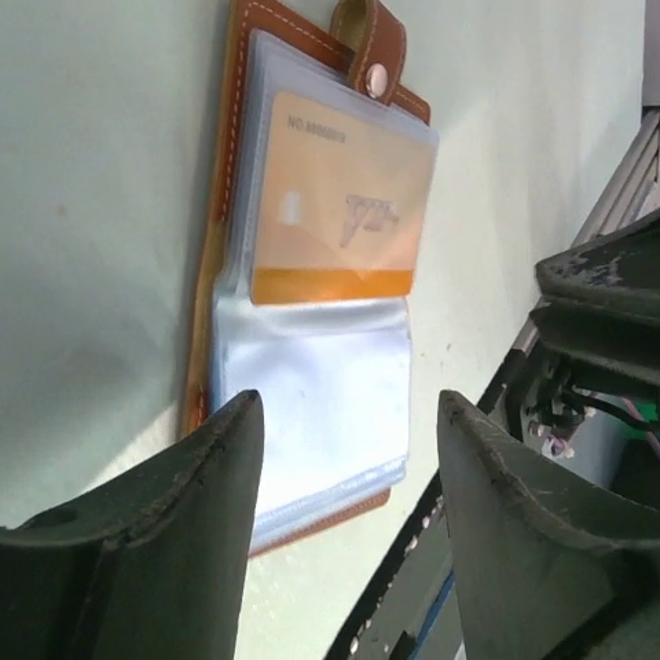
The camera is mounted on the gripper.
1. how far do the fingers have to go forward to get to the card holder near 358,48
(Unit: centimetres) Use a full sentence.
For the fingertips to be even with the card holder near 358,48, the arm must advance 9.0 centimetres.
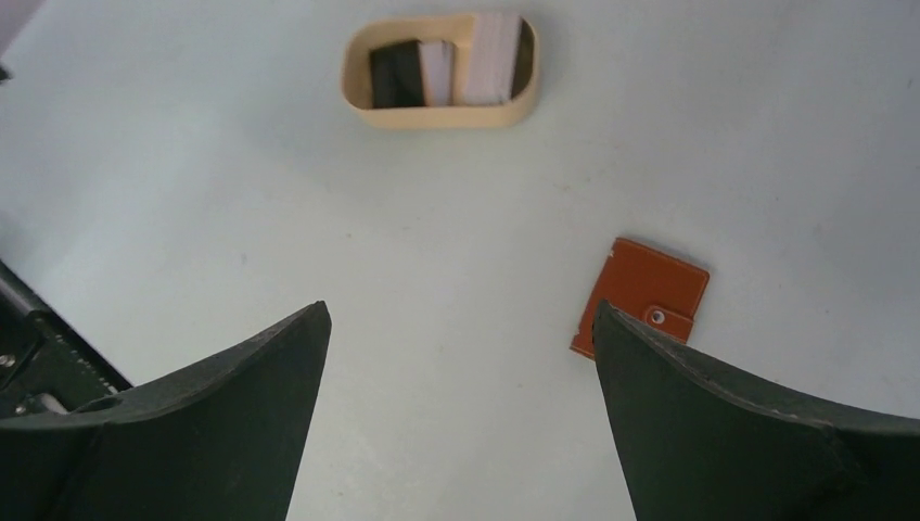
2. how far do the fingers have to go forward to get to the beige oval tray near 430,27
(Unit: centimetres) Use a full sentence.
For the fingertips to be even with the beige oval tray near 430,27, the arm must advance 39.0 centimetres.
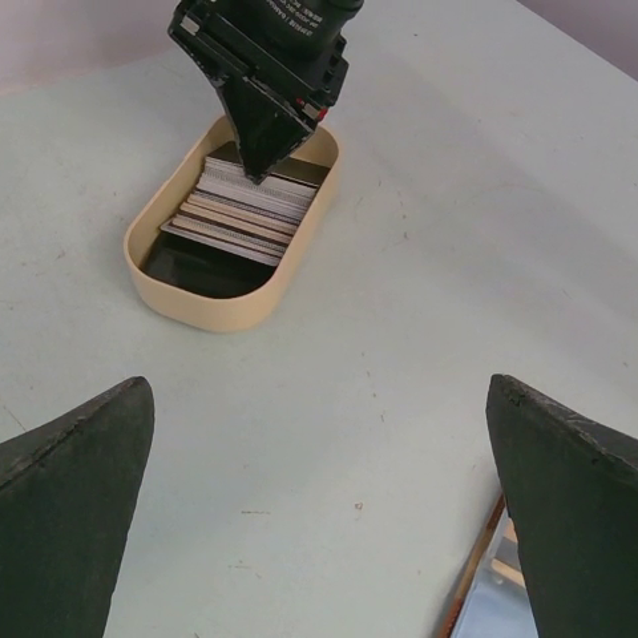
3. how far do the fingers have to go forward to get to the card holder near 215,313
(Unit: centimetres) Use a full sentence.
For the fingertips to be even with the card holder near 215,313, the arm must advance 14.7 centimetres.
